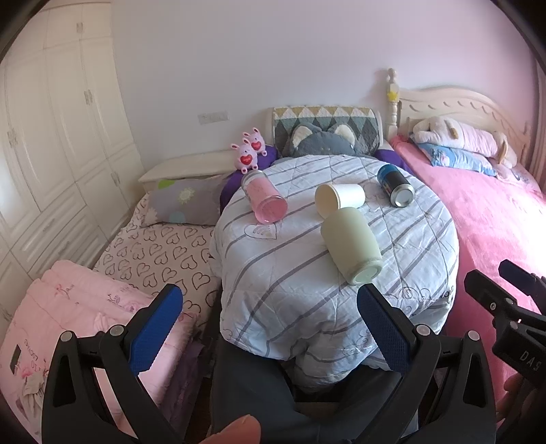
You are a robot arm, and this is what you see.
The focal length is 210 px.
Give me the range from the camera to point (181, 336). It's roughly 552 millimeters from the lens.
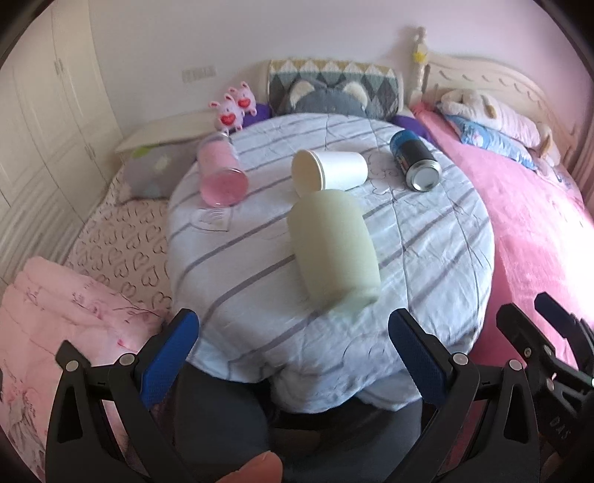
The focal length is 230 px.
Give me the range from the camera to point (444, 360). It's roughly 63 millimeters from the lens.
